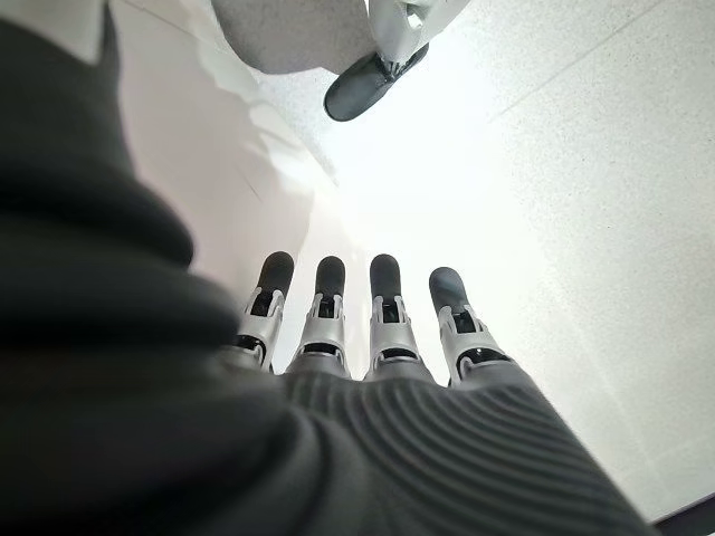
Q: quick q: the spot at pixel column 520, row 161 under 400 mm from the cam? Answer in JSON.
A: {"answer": false}
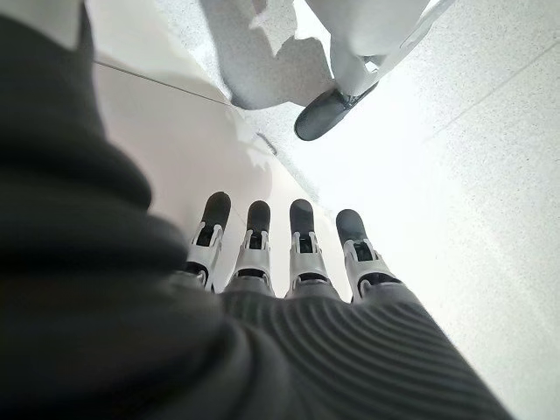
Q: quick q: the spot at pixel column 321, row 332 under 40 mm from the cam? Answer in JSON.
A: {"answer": false}
